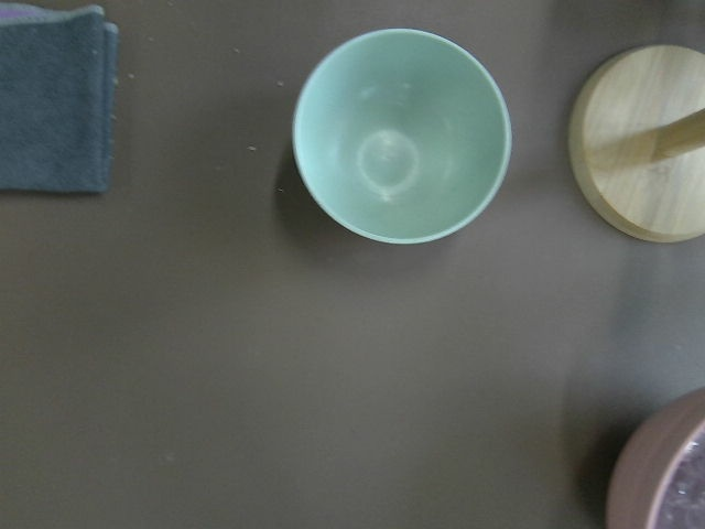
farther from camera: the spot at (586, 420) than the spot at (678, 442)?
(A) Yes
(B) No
(A)
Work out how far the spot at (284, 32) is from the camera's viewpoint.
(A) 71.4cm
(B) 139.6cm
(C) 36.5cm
(C)
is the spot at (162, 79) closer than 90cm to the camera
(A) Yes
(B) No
(A)
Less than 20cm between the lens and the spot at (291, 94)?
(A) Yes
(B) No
(B)
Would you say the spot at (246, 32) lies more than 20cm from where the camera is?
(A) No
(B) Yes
(B)
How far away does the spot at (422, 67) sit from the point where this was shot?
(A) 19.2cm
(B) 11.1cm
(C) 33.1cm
(C)
